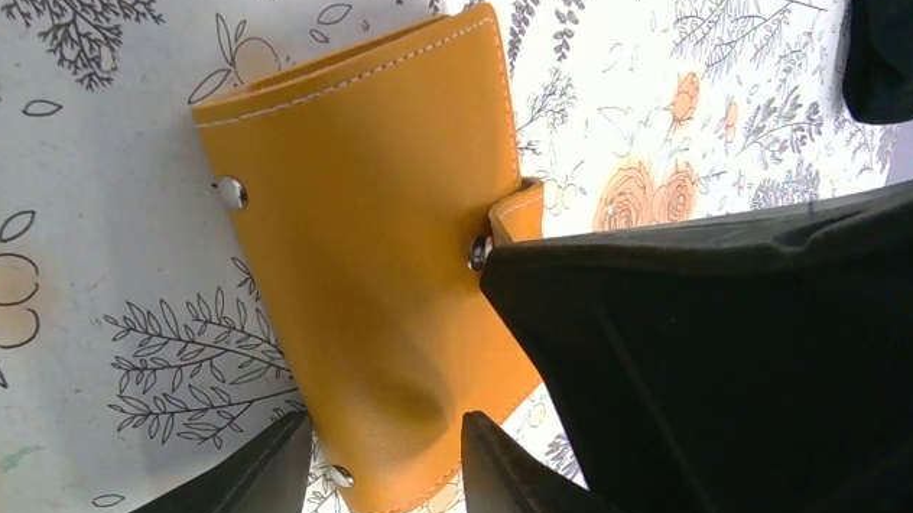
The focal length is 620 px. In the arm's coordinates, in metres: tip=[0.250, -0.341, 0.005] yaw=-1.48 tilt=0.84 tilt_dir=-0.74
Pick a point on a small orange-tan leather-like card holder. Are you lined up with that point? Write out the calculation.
Small orange-tan leather-like card holder: pixel (360, 148)
Going straight down, the gripper lands at: (382, 421)
Offset right in the picture ~ -0.009 m
Offset up in the picture ~ 0.063 m
Picture right, in the arm's axes = (cos(yaw), sin(yaw)) = (cos(-1.48), sin(-1.48)) = (0.091, -0.996)
Picture up, in the arm's axes = (-sin(yaw), cos(yaw)) = (0.996, 0.091)
Move = offset right * picture right + offset up * picture up = -0.009 * (0.091, -0.996) + 0.063 * (0.996, 0.091) = (0.062, 0.015) m
Target = tip + move = (0.250, -0.341) + (0.062, 0.015) = (0.312, -0.326) m
Length of the move = sqrt(0.062**2 + 0.015**2) = 0.064 m
Lined up (within 0.02 m)? 0.064 >= 0.02, so no
